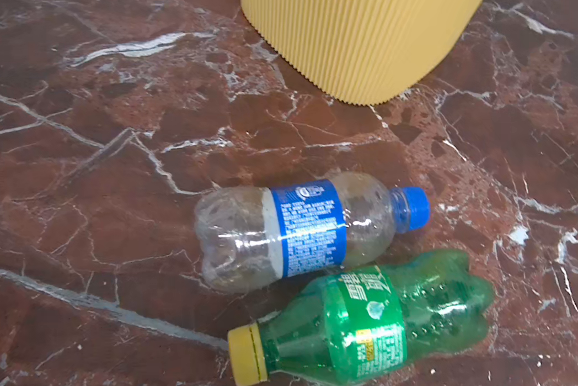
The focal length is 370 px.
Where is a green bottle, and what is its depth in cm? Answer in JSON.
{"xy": [372, 317], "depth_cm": 20.2}
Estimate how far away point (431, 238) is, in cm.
30.4
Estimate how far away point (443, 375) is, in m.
0.258
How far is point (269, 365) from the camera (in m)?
0.203
